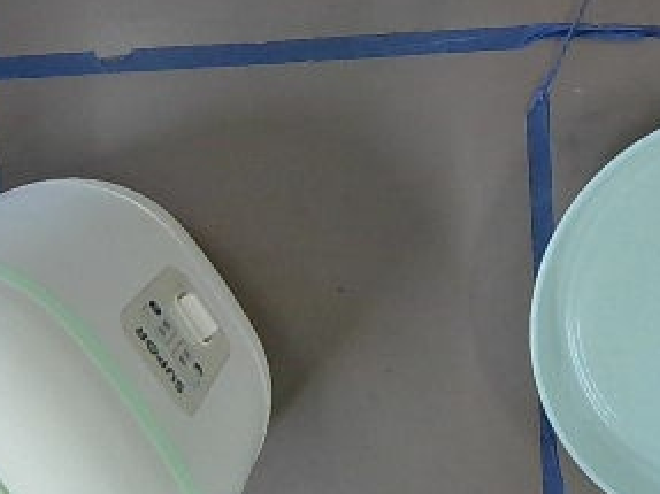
Okay, point 325,161 versus point 60,288: which one's closer to the camera? Answer in JSON.
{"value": "point 60,288"}
What's the camera's distance to point 507,159? (Unit: cm) Answer in JSON.
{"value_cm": 46.3}
What's the camera depth reading for point 318,375? (Unit: cm) Answer in JSON.
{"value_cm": 50.6}
Give me the range from the camera to point 642,481. (Unit: cm) Answer in JSON.
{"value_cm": 47.7}
